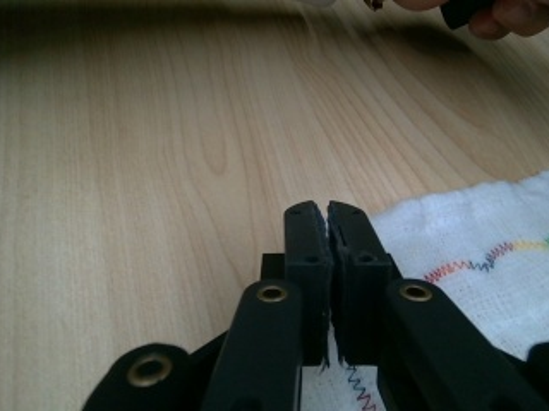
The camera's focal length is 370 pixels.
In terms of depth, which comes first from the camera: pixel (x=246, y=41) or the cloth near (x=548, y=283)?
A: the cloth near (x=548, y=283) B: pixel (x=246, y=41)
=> A
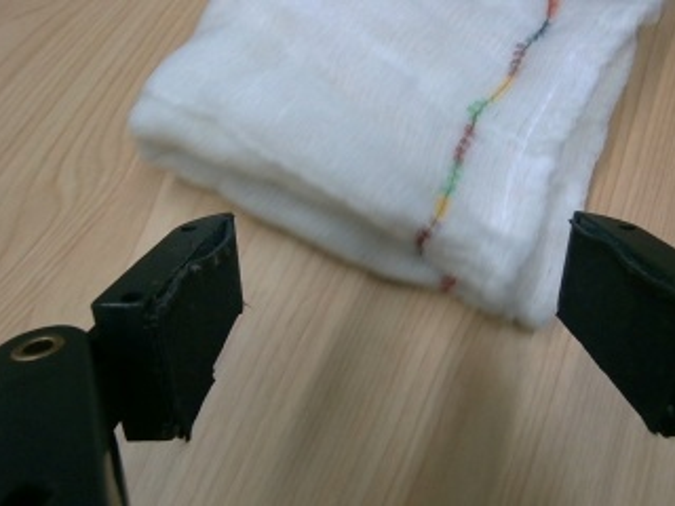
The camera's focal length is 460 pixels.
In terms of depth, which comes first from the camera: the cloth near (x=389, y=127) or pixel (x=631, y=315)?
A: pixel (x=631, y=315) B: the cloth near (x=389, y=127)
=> A
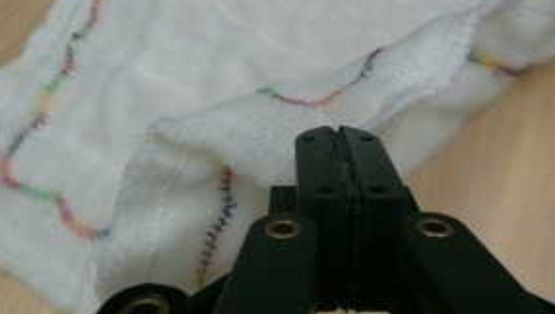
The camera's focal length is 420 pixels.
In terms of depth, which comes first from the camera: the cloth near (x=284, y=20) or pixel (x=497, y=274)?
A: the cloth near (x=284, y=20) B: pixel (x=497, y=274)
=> B
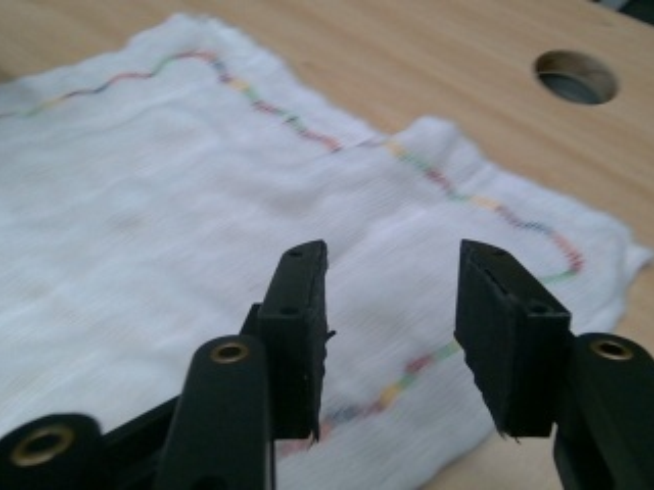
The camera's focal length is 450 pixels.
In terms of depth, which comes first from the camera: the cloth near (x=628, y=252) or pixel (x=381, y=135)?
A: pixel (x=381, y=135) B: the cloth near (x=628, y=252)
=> B
